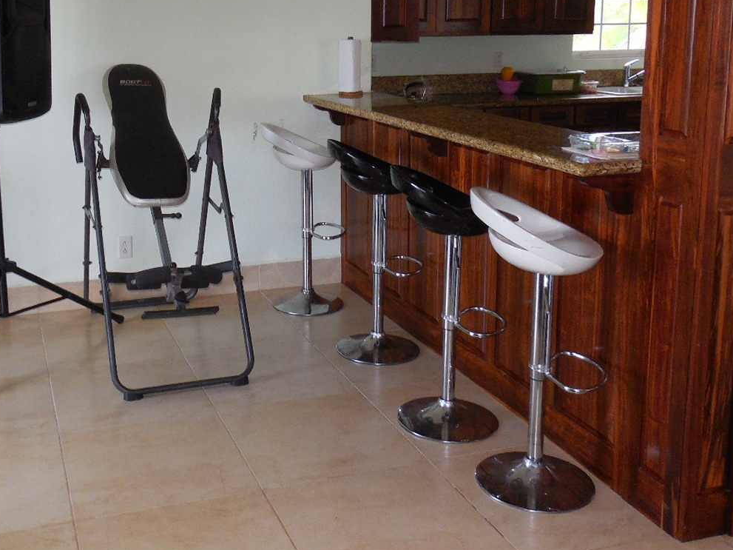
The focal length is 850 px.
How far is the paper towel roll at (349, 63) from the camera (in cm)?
469.4
